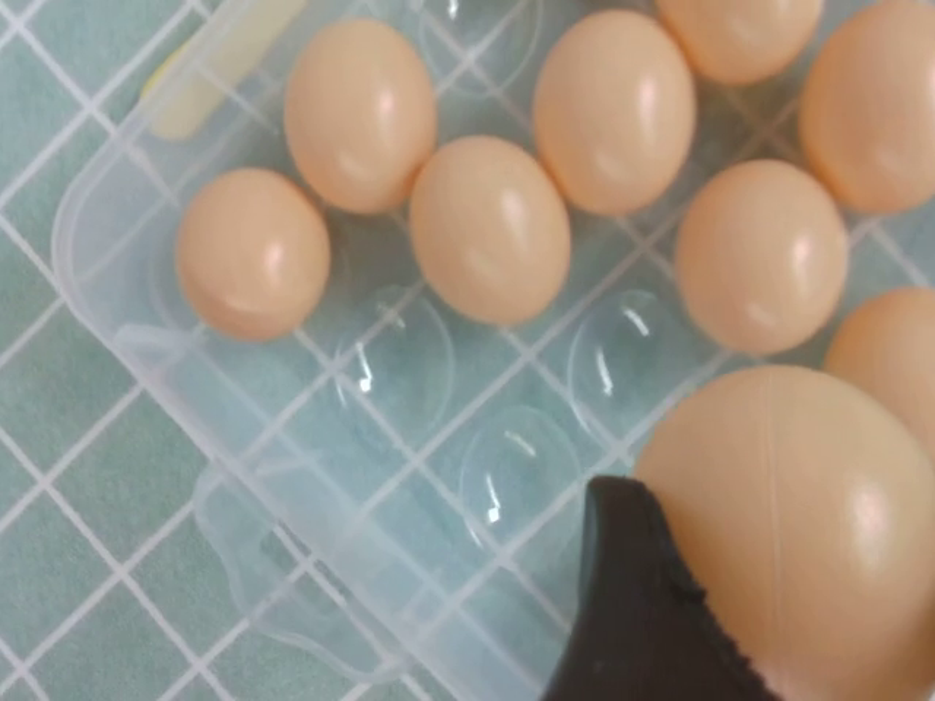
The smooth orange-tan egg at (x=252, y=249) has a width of 4 centimeters.
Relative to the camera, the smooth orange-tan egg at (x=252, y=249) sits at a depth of 24 centimeters.
